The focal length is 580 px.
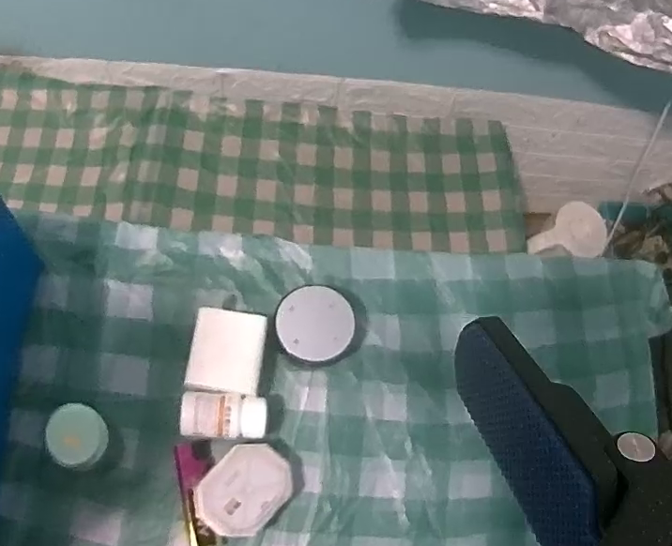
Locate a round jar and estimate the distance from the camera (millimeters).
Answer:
(77, 436), 323 millimeters

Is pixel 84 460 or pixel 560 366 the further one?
pixel 560 366

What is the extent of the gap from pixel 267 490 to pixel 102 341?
0.544 feet

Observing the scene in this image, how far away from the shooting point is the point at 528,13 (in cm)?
66.2

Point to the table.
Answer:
(474, 453)

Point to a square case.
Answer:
[230, 350]

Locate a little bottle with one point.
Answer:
[225, 416]

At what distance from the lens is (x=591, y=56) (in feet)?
2.756

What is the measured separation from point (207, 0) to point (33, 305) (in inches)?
21.10

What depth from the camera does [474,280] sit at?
47.6 cm

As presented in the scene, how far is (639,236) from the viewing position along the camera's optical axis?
1.227m

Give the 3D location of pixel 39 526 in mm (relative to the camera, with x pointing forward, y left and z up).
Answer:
(348, 196, -193)

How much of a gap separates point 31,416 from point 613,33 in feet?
2.592

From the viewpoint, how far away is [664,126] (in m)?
0.998

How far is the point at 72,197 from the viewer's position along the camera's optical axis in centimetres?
81.6

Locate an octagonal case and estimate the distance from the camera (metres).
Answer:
(246, 488), 0.364 metres

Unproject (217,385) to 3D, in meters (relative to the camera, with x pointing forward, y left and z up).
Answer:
(0.387, 0.078, -0.078)

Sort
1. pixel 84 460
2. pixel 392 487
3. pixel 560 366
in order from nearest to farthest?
1. pixel 84 460
2. pixel 392 487
3. pixel 560 366

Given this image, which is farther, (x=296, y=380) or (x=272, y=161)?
(x=272, y=161)

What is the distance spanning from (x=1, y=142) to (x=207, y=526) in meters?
0.765

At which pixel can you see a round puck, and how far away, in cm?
[316,324], 41.6 cm

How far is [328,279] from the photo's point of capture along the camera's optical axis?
1.509 ft

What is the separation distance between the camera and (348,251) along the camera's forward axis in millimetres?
471
